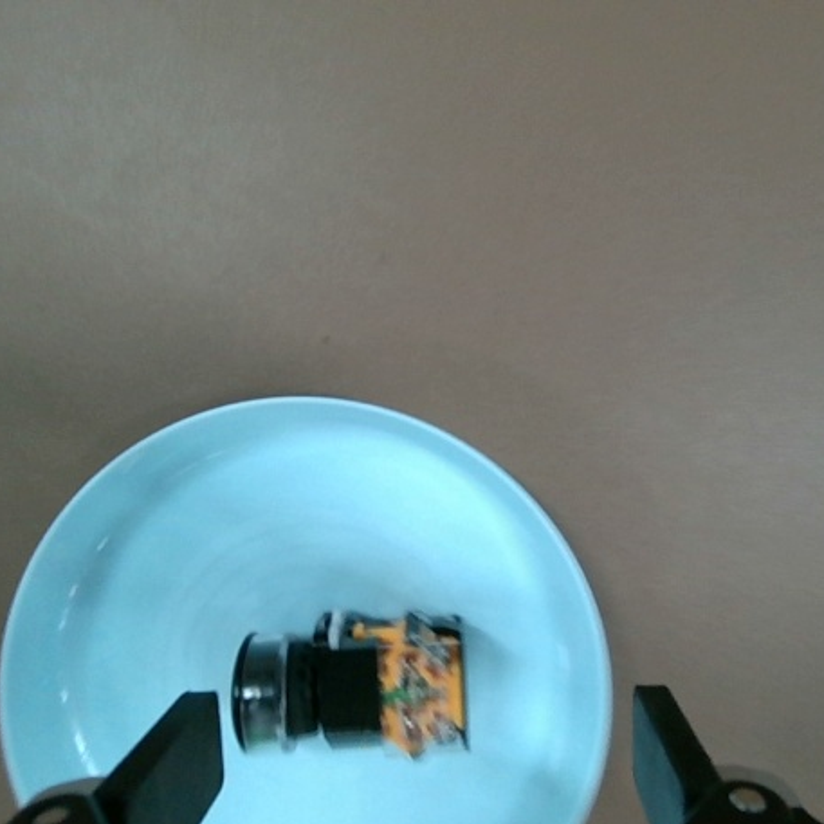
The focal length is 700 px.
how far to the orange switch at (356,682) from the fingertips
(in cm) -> 5
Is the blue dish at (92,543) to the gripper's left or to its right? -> left
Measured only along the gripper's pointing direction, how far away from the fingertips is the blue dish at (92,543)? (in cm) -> 6
